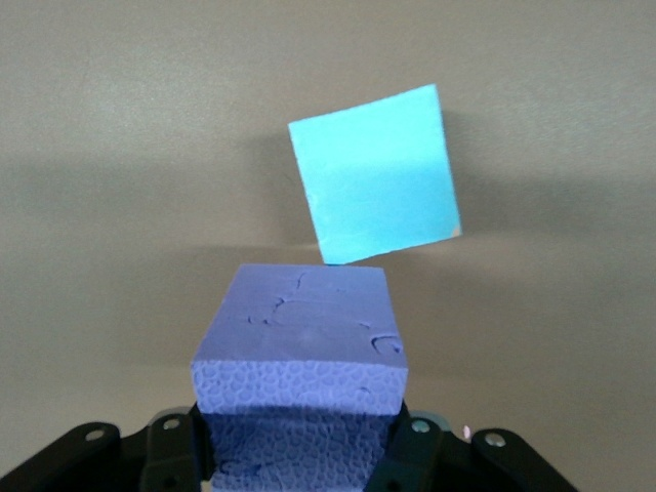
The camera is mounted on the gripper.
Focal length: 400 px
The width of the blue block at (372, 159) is 5.7 centimeters.
